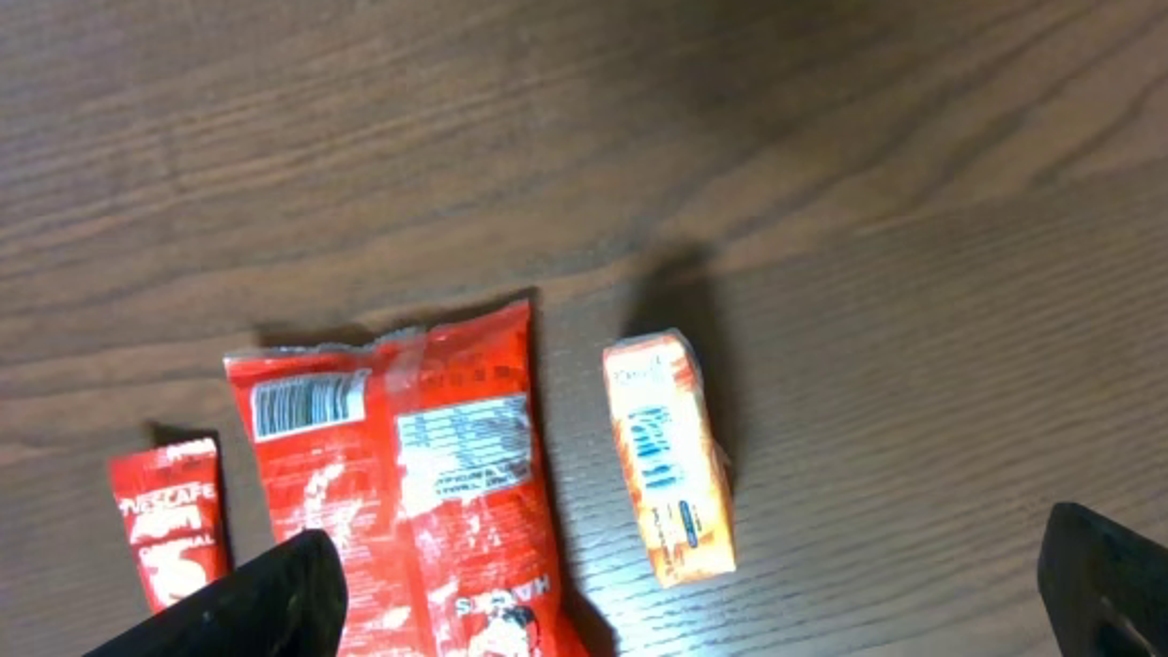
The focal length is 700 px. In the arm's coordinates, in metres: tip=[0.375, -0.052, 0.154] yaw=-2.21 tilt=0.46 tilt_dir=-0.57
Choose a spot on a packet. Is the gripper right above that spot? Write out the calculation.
Packet: pixel (664, 437)
Where the gripper would land: (688, 453)
Error right in the image ≈ -0.007 m
Error up in the image ≈ 0.005 m
Image right, in the arm's axes = (cos(yaw), sin(yaw)) = (cos(-2.21), sin(-2.21)) = (-0.597, -0.803)
Image up, in the arm's axes = (-sin(yaw), cos(yaw)) = (0.803, -0.597)
Move = error right · image right + error up · image up = -0.007 · (-0.597, -0.803) + 0.005 · (0.803, -0.597) = (0.008, 0.003) m
Target = tip + move = (0.375, -0.052) + (0.008, 0.003) = (0.383, -0.049) m
Length of the move = √(0.008² + 0.003²) = 0.009 m
Lined up (within 0.02 m)? 0.009 < 0.02, so yes
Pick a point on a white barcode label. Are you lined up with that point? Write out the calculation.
White barcode label: pixel (302, 403)
Where the gripper would land: (688, 453)
Error right in the image ≈ -0.132 m
Error up in the image ≈ 0.012 m
Image right, in the arm's axes = (cos(yaw), sin(yaw)) = (cos(-2.21), sin(-2.21)) = (-0.597, -0.803)
Image up, in the arm's axes = (-sin(yaw), cos(yaw)) = (0.803, -0.597)
Move = error right · image right + error up · image up = -0.132 · (-0.597, -0.803) + 0.012 · (0.803, -0.597) = (0.088, 0.099) m
Target = tip + move = (0.375, -0.052) + (0.088, 0.099) = (0.463, 0.047) m
Length of the move = √(0.088² + 0.099²) = 0.132 m
Lined up (within 0.02 m)? 0.132 ≥ 0.02, so no
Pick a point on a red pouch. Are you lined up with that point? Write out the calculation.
Red pouch: pixel (163, 480)
Where the gripper would land: (688, 453)
Error right in the image ≈ -0.198 m
Error up in the image ≈ -0.019 m
Image right, in the arm's axes = (cos(yaw), sin(yaw)) = (cos(-2.21), sin(-2.21)) = (-0.597, -0.803)
Image up, in the arm's axes = (-sin(yaw), cos(yaw)) = (0.803, -0.597)
Move = error right · image right + error up · image up = -0.198 · (-0.597, -0.803) + (-0.019) · (0.803, -0.597) = (0.103, 0.170) m
Target = tip + move = (0.375, -0.052) + (0.103, 0.170) = (0.478, 0.118) m
Length of the move = √(0.103² + 0.170²) = 0.199 m
Lined up (within 0.02 m)? 0.199 ≥ 0.02, so no
